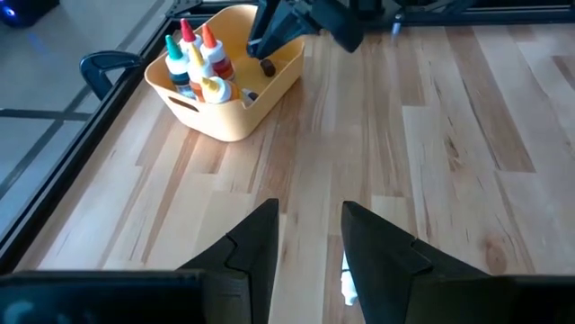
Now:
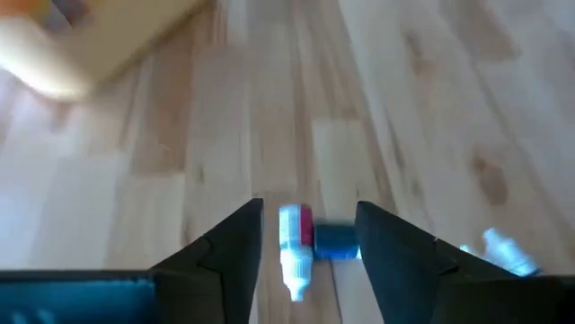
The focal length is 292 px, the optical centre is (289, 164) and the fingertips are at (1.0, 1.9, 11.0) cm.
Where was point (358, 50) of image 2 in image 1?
[410, 148]
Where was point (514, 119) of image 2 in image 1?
[521, 216]
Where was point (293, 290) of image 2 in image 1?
[346, 298]
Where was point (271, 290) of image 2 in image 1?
[332, 298]
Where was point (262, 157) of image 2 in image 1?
[336, 214]
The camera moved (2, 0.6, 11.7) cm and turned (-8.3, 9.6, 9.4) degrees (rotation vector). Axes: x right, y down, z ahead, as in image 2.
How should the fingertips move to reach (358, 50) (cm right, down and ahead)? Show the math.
Match in image 1: (410, 148)
Lens distortion: small
Corrected for the turn = (410, 148) rotated by (8.3, -9.6, -9.4) degrees = (351, 92)
Parallax in y = 92 - 50 = 42 px
Pixels from centre = 92 - 164 = -72 px
Depth = (focal length * move down - pixels from centre * move ahead) / parallax = (292 * 0.6 - (-72) * 11.7) / 42 = (175.2 - (-842.4)) / 42 = 1017.6 / 42 = 24.2 cm
Right of the camera = (x - centre x) * depth / focal length = (358 - 289) * 24.2 / 292 = 5.7 cm
Down from the camera = (y - centre y) * depth / focal length = (50 - 164) * 24.2 / 292 = -9.4 cm
From the fingertips = (right, down, depth) - fingertips = (5.7, -9.4, 24.2) - (1.0, 1.9, 11.0) = (4.7, -11.3, 13.2) cm
Is that point where the fingertips would close? no
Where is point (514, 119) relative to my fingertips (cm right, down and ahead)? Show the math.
Match in image 1: (521, 216)
Lens distortion: small
Corrected for the turn = (521, 216) rotated by (8.3, -9.6, -9.4) degrees = (450, 140)
Parallax in x = 450 - 514 = -64 px
Pixels from centre = 450 - 289 = 161 px
Depth = (focal length * move right - pixels from centre * move ahead) / parallax = (292 * 2 - 161 * 11.7) / (-64) = (584 - 1883.7) / (-64) = -1299.7 / (-64) = 20.3 cm
Right of the camera ≈ 15.9 cm
Down from the camera ≈ -3.2 cm
From the fingertips = (right, down, depth) - fingertips = (15.9, -3.2, 20.3) - (1.0, 1.9, 11.0) = (14.9, -5.1, 9.3) cm
Is that point where the fingertips would close? no
